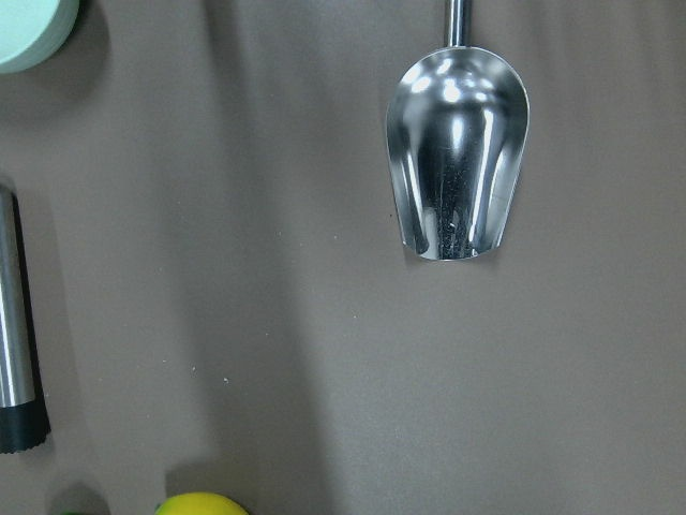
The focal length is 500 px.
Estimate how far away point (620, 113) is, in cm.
36.4
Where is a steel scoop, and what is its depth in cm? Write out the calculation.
Position in the image: (460, 150)
Edges: (386, 130), (527, 130)
Size in the image = 527 - 386 = 141 px
Real size ≈ 9.6 cm
Distance from the camera = focal length * real size / size in the image = 500 * 9.6 / 141 = 34.0 cm
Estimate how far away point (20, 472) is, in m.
0.401
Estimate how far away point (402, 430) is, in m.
0.382
